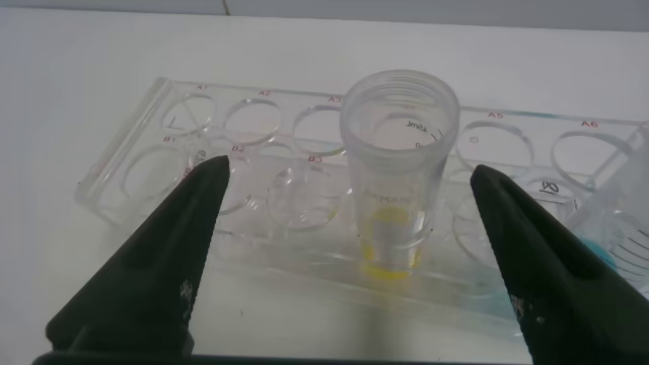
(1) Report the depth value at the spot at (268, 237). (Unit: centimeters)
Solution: approx. 20.2 centimeters
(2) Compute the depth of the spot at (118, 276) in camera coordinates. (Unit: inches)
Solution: approx. 2.8 inches
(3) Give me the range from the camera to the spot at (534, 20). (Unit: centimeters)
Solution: approx. 27.5 centimeters
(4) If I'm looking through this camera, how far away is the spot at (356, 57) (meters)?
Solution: approx. 0.290 meters
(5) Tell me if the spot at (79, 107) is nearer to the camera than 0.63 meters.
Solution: yes
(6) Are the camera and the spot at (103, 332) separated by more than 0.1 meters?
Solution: no
